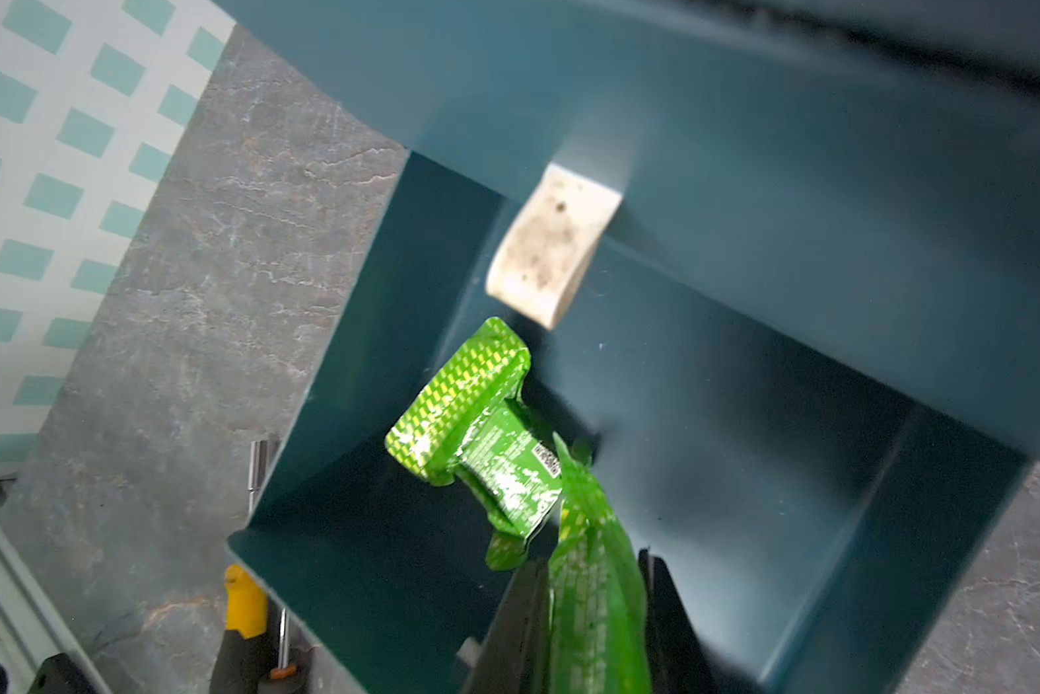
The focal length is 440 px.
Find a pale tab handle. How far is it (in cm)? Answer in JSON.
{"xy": [543, 258], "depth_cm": 7.0}
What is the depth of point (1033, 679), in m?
0.19
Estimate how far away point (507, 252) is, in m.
0.07
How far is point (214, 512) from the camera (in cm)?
33.5
